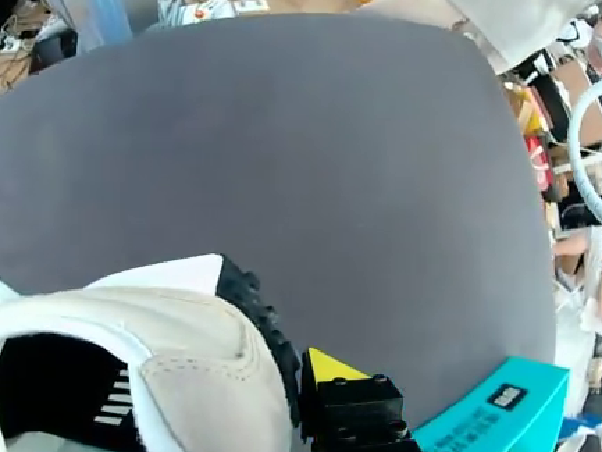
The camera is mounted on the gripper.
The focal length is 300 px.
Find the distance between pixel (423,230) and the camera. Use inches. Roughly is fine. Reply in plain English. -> Around 14 in.
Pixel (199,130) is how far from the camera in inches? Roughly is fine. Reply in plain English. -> It's about 12 in away.
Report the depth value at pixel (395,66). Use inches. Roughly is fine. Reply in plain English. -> Estimated at 16 in.
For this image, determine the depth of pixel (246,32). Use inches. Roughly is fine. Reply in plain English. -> Depth: 13 in.
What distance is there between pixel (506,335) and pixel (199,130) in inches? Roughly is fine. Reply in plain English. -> It comes to 23 in.
